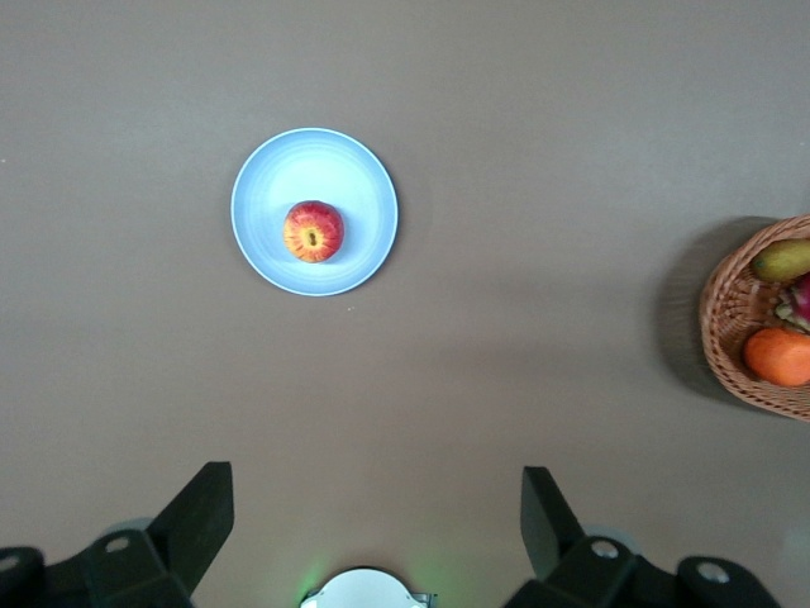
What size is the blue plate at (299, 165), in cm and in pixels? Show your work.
Real span ≈ 19.9 cm
Edge pixels: (314, 128), (314, 295)
Apparent span = 295 − 128 = 167 px
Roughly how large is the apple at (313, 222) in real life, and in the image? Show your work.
Real span ≈ 6.9 cm
Edge pixels: (313, 200), (313, 261)
Apparent span = 261 − 200 = 61 px
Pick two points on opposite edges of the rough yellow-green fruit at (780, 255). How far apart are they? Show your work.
Real span ≈ 4.8 cm
Edge pixels: (780, 241), (780, 281)
Apparent span = 281 − 241 = 40 px
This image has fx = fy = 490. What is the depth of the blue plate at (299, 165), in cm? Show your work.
Distance = focal length × real span / apparent span = 490 × 19.9 / 167 = 58.4 cm
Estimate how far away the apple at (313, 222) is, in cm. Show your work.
Distance = focal length × real span / apparent span = 490 × 6.9 / 61 = 55.4 cm
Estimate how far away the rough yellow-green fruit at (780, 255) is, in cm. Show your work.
Distance = focal length × real span / apparent span = 490 × 4.8 / 40 = 58.8 cm
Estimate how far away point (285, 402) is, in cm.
66.4
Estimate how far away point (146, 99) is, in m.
0.581
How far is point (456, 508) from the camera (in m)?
0.703
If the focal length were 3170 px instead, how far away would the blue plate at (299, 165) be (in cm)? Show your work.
Distance = focal length × real span / apparent span = 3170 × 19.9 / 167 = 377.7 cm
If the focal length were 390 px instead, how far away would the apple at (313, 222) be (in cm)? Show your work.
Distance = focal length × real span / apparent span = 390 × 6.9 / 61 = 44.1 cm
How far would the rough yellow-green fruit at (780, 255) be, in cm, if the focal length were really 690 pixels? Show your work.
Distance = focal length × real span / apparent span = 690 × 4.8 / 40 = 82.8 cm
